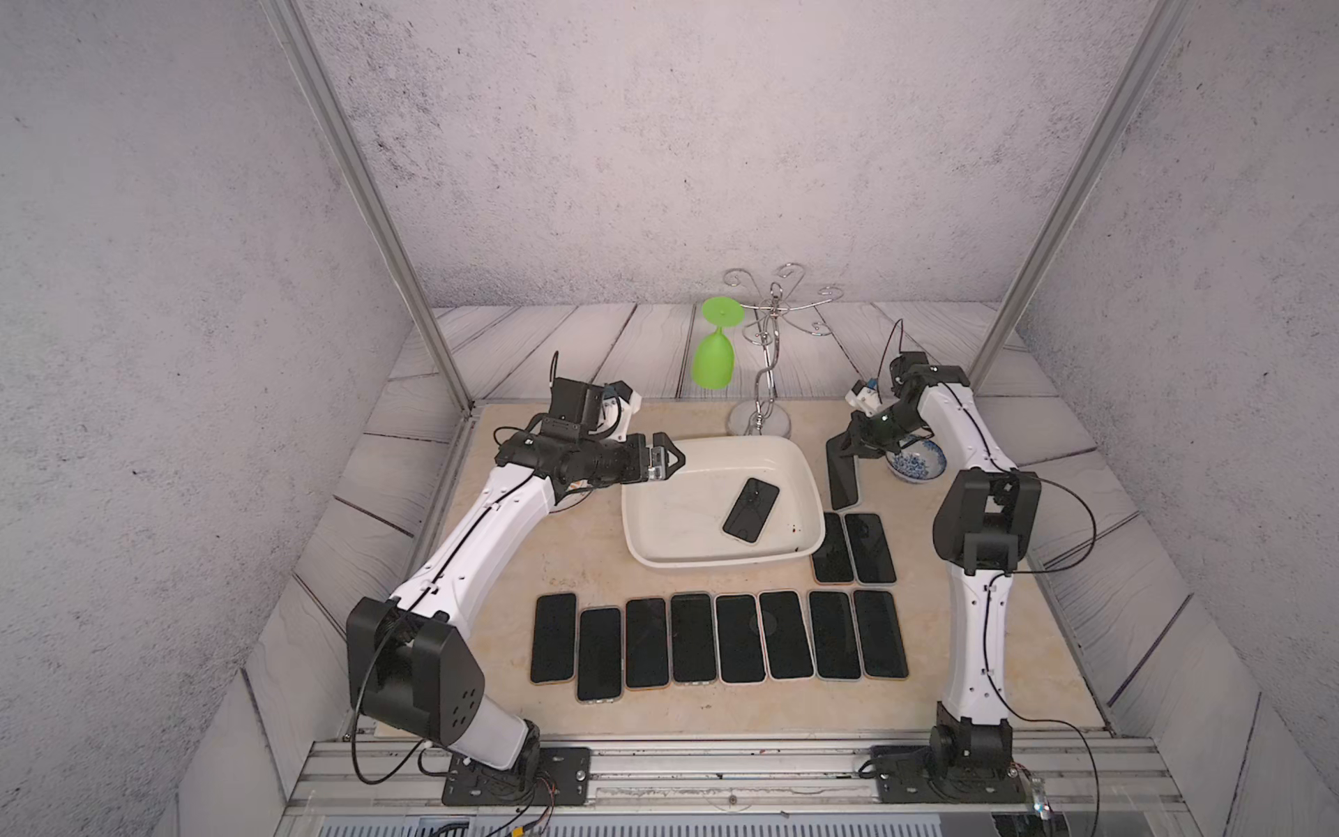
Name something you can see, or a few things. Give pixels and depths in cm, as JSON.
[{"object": "pink case phone under stack", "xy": [756, 495], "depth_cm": 105.6}, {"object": "black phone", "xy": [600, 637], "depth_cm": 87.8}, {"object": "phone with purple clear case", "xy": [554, 615], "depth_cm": 90.1}, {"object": "silver wire glass rack", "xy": [781, 300], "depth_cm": 94.1}, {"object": "aluminium rail front frame", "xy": [1083, 787], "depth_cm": 74.8}]
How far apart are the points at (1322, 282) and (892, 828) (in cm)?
81.0
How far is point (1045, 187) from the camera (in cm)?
90.4
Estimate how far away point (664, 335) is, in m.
1.14
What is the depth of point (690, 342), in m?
1.15
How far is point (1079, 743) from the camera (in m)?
0.73
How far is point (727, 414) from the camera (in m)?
1.21
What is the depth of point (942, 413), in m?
0.73
